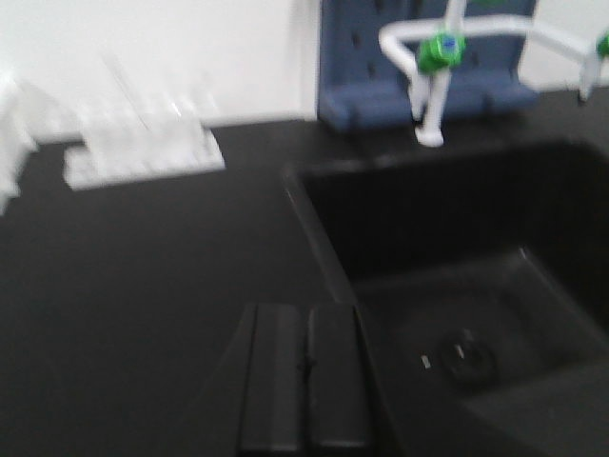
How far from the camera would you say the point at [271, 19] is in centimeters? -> 77.3
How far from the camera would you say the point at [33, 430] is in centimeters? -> 39.6
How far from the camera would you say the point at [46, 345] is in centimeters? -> 46.4
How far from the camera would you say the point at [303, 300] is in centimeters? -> 51.4
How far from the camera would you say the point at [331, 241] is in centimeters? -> 80.5
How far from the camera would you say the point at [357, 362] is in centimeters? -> 9.6
